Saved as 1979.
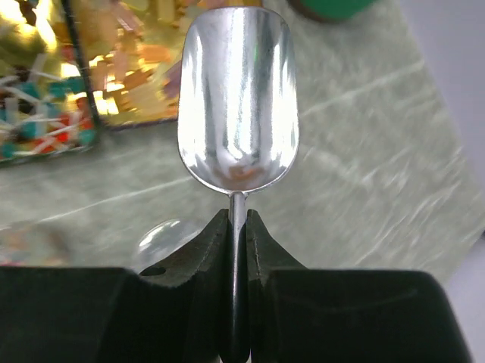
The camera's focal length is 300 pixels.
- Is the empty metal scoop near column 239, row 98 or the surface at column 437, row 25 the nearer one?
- The empty metal scoop near column 239, row 98.
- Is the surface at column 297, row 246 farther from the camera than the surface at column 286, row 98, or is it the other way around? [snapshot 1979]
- The surface at column 297, row 246.
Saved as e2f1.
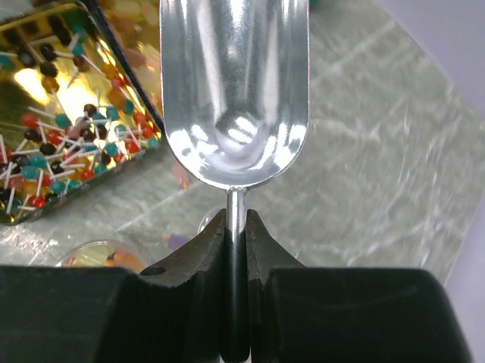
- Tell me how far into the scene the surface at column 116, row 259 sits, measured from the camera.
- 0.277 m.
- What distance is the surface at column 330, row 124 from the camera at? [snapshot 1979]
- 0.394 m.
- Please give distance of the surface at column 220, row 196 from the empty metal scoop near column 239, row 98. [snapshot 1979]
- 0.221 m.
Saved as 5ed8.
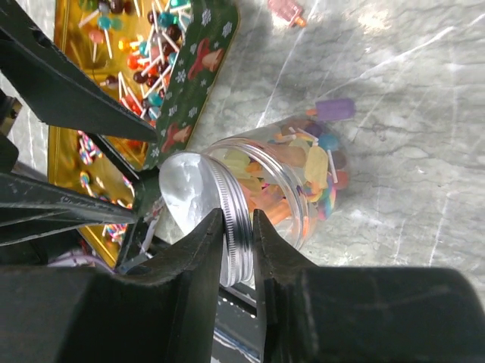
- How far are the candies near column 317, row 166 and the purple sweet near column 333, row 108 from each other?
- 0.058 m.
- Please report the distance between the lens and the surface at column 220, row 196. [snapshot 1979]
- 0.342 m.
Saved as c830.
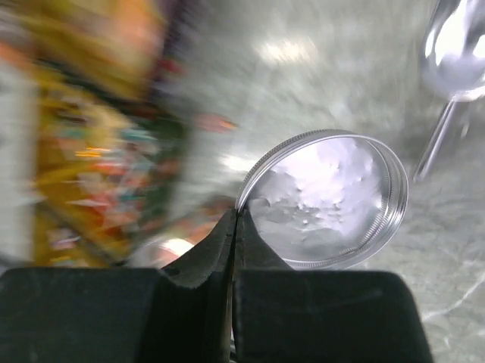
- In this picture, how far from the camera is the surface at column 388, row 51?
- 0.210 m.
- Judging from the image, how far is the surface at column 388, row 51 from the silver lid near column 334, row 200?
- 0.131 m.
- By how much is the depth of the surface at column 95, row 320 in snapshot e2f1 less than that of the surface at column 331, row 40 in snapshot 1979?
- 0.356 m.
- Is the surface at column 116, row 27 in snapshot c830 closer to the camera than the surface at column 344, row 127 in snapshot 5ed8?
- No.
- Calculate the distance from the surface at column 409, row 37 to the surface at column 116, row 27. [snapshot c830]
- 0.259 m.
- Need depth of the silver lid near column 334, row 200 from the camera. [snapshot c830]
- 0.151 m.
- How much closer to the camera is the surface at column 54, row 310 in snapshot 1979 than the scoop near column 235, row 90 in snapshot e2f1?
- 0.093 m.
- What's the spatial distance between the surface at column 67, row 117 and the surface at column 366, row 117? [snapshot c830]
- 0.337 m.
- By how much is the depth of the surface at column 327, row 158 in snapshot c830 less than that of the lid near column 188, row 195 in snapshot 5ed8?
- 0.039 m.
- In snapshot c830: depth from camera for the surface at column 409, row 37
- 0.202 m.
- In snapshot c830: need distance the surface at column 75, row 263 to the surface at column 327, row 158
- 0.483 m.
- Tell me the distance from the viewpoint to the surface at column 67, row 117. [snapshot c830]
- 0.357 m.
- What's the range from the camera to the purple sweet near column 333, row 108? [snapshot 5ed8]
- 0.222 m.
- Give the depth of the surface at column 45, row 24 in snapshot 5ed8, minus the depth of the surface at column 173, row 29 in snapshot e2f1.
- 0.289 m.
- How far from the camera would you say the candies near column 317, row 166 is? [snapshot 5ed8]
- 0.192 m.
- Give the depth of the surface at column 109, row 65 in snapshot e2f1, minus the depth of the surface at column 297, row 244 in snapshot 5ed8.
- 0.158 m.
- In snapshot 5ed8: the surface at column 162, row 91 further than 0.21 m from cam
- Yes.
